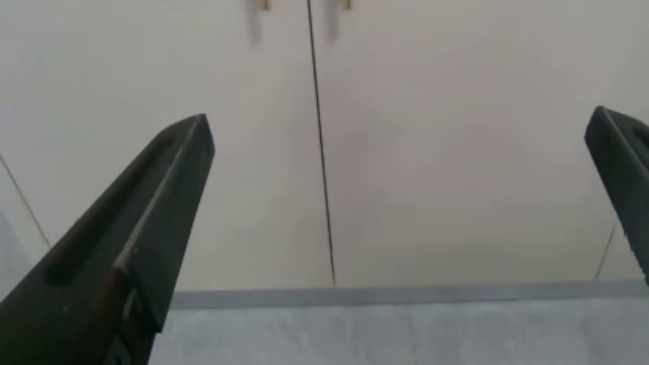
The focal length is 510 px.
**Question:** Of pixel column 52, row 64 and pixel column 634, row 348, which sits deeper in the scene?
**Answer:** I think pixel column 634, row 348.

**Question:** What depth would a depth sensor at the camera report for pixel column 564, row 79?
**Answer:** About 20.9 inches from the camera.

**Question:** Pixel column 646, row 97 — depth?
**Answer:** It's about 21.3 inches away.

